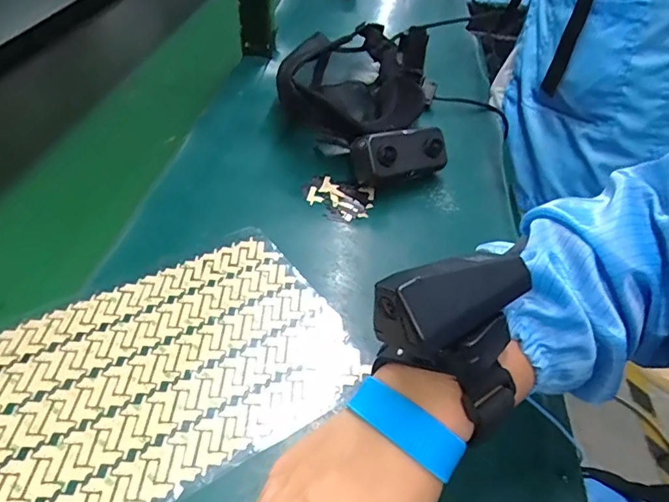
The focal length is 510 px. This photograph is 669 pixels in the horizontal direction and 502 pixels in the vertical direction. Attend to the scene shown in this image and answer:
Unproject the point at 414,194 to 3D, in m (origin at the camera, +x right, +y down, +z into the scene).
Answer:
(0.084, -0.059, 0.531)

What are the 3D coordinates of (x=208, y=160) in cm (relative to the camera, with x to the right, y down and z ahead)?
(-13.2, -9.5, 53.2)

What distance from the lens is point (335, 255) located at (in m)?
0.45

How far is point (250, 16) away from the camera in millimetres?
691

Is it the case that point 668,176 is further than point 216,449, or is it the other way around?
point 216,449

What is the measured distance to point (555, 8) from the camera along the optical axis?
2.435ft

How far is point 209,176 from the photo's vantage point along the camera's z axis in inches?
20.26

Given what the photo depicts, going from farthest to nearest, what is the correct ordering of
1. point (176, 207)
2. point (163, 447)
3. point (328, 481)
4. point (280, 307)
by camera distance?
1. point (176, 207)
2. point (280, 307)
3. point (163, 447)
4. point (328, 481)

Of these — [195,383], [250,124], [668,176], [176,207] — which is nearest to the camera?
[668,176]

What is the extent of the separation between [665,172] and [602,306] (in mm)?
80

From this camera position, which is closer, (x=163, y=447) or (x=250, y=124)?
(x=163, y=447)

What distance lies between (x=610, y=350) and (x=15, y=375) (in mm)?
350

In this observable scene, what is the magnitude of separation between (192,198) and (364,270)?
0.18 m

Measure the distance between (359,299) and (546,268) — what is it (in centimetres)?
19.3

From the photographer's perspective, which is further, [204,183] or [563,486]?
[204,183]

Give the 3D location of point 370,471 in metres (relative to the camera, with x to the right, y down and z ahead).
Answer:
(0.015, 0.093, 0.214)

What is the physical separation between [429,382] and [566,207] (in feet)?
0.41

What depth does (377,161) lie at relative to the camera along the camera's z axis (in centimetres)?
49.1

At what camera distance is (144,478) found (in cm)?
29.0

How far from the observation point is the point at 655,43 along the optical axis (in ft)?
2.08

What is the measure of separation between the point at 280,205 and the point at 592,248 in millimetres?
299

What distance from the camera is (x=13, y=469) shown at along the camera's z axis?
11.24 inches

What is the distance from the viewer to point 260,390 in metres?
0.34
